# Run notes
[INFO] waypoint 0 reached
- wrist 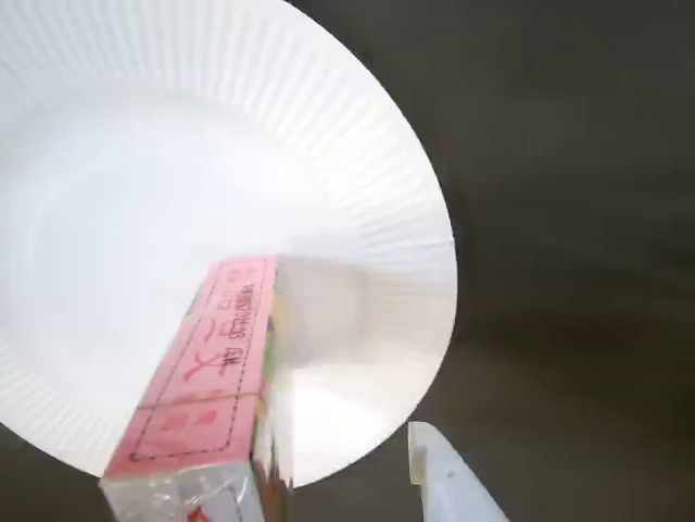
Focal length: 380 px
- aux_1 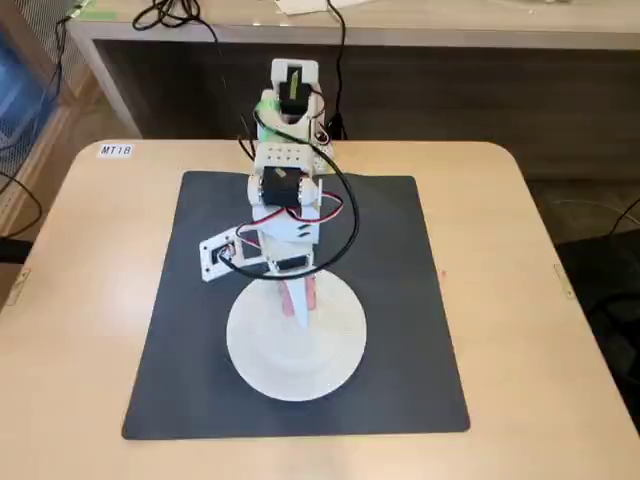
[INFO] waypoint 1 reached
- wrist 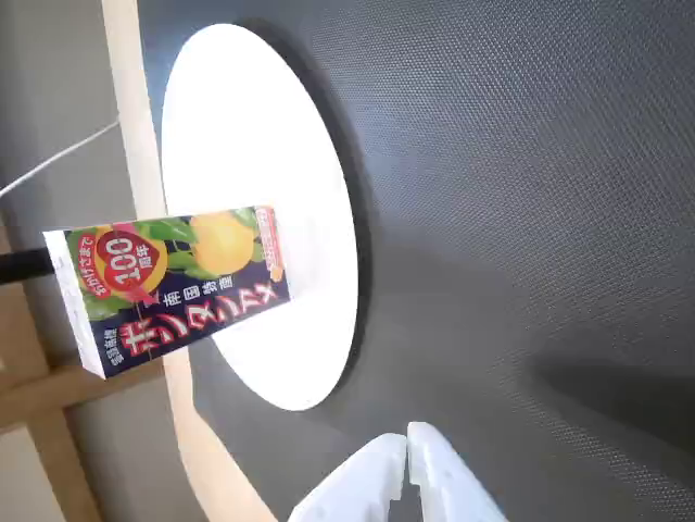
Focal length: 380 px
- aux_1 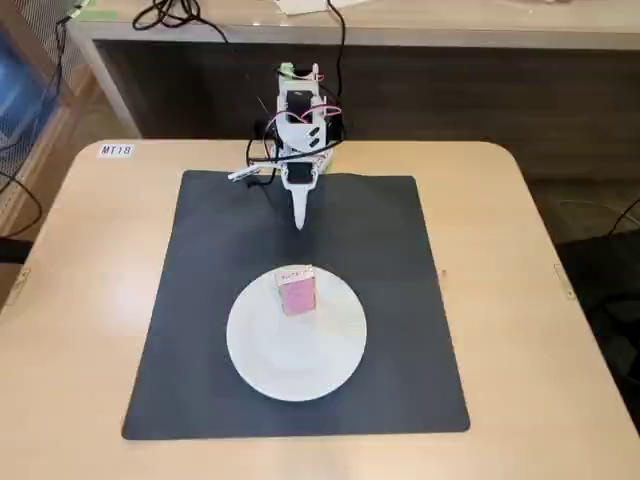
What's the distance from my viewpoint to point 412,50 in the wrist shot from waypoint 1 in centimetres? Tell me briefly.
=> Maybe 10.5 centimeters.
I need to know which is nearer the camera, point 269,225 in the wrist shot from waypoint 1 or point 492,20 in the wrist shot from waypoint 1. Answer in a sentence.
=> Pretty sure it's point 492,20 in the wrist shot from waypoint 1.
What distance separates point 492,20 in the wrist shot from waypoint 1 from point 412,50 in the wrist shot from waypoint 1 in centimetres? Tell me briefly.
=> Looks like 2.2 centimeters.
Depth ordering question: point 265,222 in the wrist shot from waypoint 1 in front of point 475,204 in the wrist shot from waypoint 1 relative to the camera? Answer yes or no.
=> no
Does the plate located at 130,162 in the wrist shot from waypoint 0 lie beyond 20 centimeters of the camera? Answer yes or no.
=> no
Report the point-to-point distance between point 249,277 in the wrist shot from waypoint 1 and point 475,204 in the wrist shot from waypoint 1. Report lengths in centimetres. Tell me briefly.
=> Estimated: 9.9 centimeters.
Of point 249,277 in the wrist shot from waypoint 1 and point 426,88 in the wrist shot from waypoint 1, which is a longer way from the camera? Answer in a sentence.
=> The farther one is point 249,277 in the wrist shot from waypoint 1.
